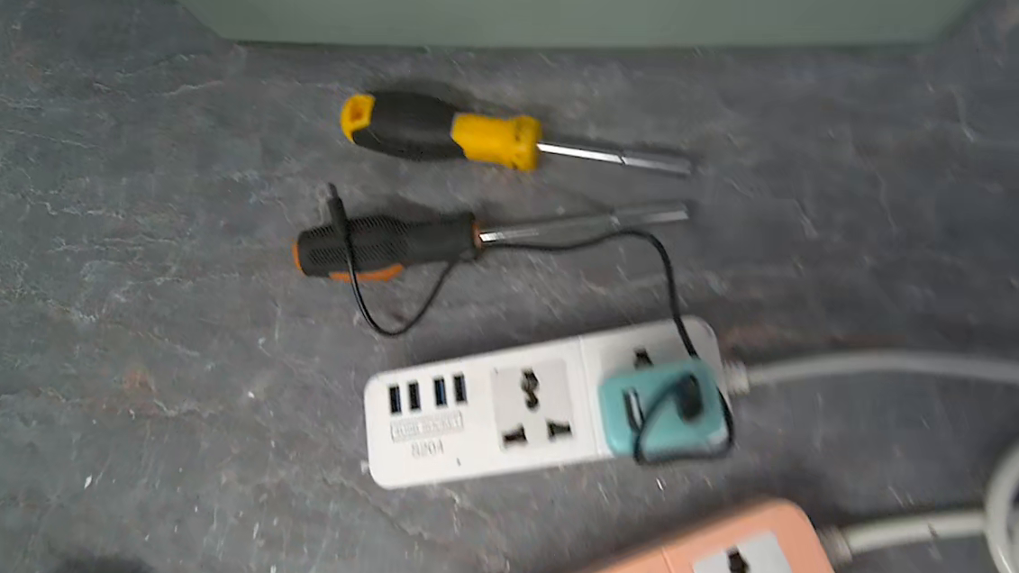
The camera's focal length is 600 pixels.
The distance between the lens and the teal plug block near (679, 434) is 20.7 cm.
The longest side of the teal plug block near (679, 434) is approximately 4.2 cm.
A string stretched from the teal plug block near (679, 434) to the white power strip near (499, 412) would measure 8.5 cm.
